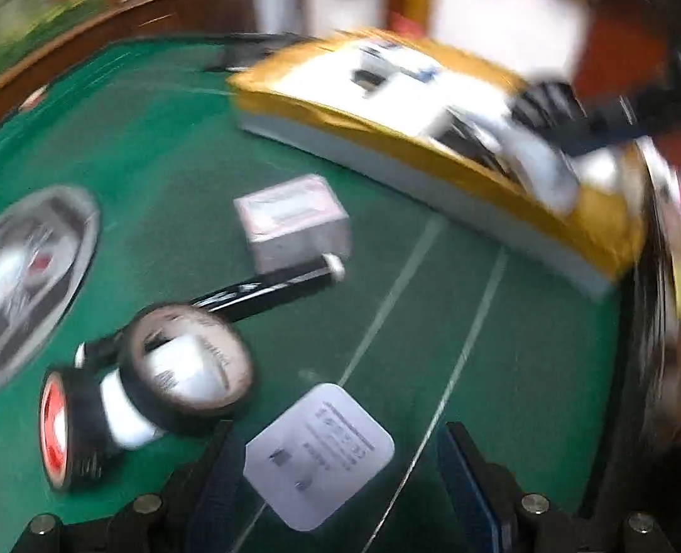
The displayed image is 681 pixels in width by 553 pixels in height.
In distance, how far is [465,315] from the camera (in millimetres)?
197

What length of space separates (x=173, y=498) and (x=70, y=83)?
2.152 feet

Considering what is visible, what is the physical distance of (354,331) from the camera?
0.191 metres

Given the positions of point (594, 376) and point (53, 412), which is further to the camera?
point (594, 376)

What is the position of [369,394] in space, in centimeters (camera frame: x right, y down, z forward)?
(1.3, 5.4, 17.1)

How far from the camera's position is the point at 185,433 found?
134 millimetres

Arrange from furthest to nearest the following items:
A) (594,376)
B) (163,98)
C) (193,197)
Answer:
1. (163,98)
2. (193,197)
3. (594,376)

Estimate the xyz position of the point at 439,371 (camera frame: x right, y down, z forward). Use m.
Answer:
(0.048, 0.045, 0.178)

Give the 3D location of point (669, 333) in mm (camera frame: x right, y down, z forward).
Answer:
(215, 29, 183)

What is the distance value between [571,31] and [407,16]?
548mm

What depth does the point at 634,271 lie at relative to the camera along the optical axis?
0.680 ft

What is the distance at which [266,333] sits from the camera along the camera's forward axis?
0.623 ft

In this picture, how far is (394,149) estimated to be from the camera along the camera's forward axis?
0.711 ft

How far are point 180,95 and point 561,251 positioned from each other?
385 millimetres

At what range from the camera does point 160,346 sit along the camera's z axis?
14.8 cm

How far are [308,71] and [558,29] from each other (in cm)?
114.7

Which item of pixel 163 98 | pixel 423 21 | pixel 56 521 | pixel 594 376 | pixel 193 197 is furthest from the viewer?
pixel 423 21

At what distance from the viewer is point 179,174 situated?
272 mm

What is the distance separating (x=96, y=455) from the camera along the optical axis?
120 mm

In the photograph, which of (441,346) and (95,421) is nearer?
(95,421)

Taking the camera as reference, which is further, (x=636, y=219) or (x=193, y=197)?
(x=193, y=197)

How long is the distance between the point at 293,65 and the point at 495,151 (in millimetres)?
184

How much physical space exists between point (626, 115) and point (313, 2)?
4.426 ft
